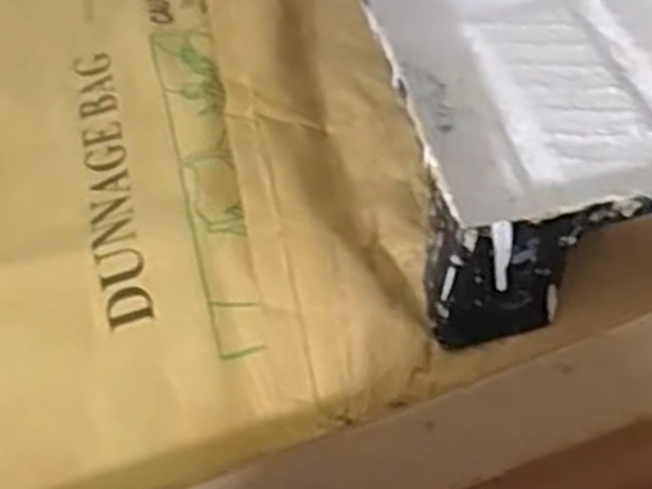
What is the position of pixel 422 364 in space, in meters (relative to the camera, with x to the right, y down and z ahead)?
(0.049, 0.060, 0.473)

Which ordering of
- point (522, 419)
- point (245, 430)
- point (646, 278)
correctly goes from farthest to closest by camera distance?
point (646, 278) → point (245, 430) → point (522, 419)

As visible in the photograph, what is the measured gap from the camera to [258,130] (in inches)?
21.63

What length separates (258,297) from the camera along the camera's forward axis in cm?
50.5

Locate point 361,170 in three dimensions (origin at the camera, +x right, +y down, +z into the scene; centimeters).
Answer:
(2.1, -4.4, 55.4)

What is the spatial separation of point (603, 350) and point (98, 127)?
360 mm

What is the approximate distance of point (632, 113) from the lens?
1.716 feet

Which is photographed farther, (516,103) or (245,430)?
(516,103)

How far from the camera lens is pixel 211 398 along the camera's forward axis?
48.4cm

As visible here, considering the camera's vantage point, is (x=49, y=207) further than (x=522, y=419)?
Yes

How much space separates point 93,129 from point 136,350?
17.4cm

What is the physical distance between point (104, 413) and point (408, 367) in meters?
0.158

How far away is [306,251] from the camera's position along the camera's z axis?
1.621 ft

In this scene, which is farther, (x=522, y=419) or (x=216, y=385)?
(x=216, y=385)

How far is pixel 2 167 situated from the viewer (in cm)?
59.9

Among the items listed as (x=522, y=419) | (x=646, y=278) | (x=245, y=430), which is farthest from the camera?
(x=646, y=278)

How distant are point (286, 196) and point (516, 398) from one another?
7.35 inches

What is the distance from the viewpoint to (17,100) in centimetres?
63.7

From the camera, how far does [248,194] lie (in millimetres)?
510

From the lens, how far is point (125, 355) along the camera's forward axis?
1.644 ft

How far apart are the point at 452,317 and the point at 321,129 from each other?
16.8 centimetres

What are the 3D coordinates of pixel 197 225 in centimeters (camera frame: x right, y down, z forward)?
(-7.2, -1.1, 53.2)
